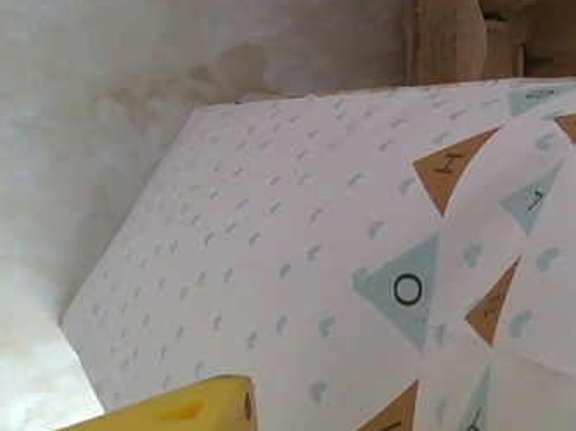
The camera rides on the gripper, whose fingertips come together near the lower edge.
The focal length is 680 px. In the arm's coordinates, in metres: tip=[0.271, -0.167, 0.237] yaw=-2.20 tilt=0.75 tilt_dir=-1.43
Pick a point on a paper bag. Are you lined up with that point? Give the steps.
Paper bag: pixel (288, 262)
Going straight down, the gripper lands at: (342, 399)
Gap right in the picture: about 0.014 m (as if seen from straight overhead; perspective puts the point's pixel left of the landing spot)
Gap up in the picture: about 0.015 m
Picture right, in the arm's axes = (cos(yaw), sin(yaw)) = (cos(-2.20), sin(-2.20)) = (-0.589, -0.808)
Picture up, in the arm's axes = (-sin(yaw), cos(yaw)) = (0.808, -0.589)
Move = gap right * picture right + gap up * picture up = 0.014 * (-0.589, -0.808) + 0.015 * (0.808, -0.589) = (0.004, -0.020) m
Goal = tip + move = (0.271, -0.167) + (0.004, -0.020) = (0.275, -0.187) m
Distance to move = sqrt(0.004^2 + (-0.020)^2) = 0.02040 m
Lined up (within 0.02 m)? 0.02040 >= 0.02, so no
